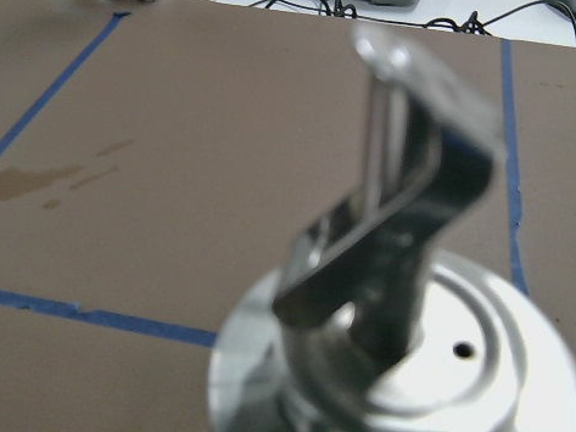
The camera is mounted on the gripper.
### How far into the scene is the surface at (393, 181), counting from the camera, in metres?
About 0.149 metres from the camera.

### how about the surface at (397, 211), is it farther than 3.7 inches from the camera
yes

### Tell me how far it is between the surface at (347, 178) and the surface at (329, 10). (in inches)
Looks like 16.3 inches.

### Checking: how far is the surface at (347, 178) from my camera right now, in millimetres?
The depth is 426 millimetres.

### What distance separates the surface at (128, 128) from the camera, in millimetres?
I'd estimate 464 millimetres.

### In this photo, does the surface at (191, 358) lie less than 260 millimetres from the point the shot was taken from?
no

